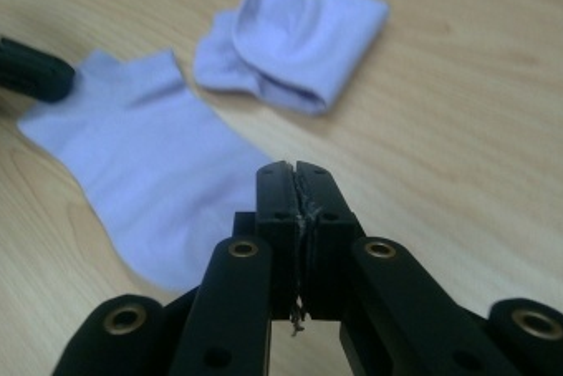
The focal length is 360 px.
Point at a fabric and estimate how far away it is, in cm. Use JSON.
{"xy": [161, 164], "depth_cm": 18.9}
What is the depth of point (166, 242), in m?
0.163
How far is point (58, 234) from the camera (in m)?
0.181
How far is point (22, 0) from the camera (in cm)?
28.4
